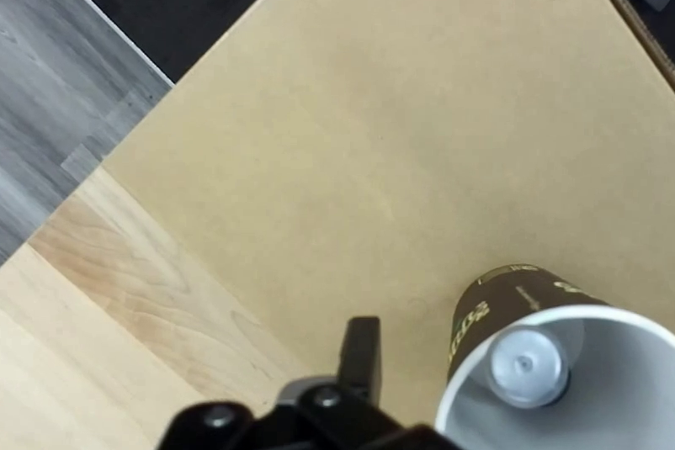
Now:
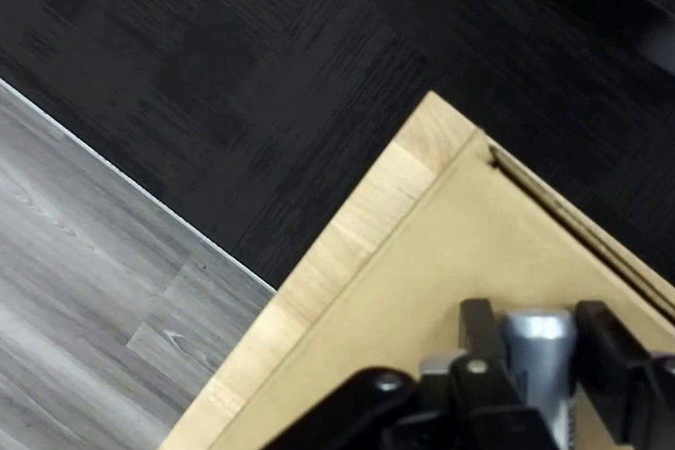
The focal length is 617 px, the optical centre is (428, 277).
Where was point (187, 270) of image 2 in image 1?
[132, 97]
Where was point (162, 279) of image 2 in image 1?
[105, 103]
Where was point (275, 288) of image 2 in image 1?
hidden
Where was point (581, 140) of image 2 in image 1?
hidden
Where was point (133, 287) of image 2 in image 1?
[73, 106]
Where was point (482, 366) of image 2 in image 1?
on the gripper
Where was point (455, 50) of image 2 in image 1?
out of view
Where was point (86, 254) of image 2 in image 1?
[25, 63]
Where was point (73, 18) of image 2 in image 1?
out of view
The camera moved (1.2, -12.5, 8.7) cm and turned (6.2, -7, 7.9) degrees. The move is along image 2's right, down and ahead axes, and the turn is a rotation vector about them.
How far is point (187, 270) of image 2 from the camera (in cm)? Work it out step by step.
In image 1: (132, 97)
Lens distortion: small
Without the rotation = (132, 97) rotated by (-6.2, 7, -7.9) degrees = (209, 208)
Parallax in y = 208 − 270 = -62 px
Pixels from centre = 208 − 277 = -69 px
Depth = (focal length × move down − pixels from centre × move ahead) / parallax = (617 × (-12.5) − (-69) × 8.7) / (-62) = (-7712.5 − (-600.3)) / (-62) = -7112.2 / (-62) = 114.7 cm
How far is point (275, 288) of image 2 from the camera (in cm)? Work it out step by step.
In image 1: hidden, so can't triangulate
Estimated depth ≈ 114.6 cm
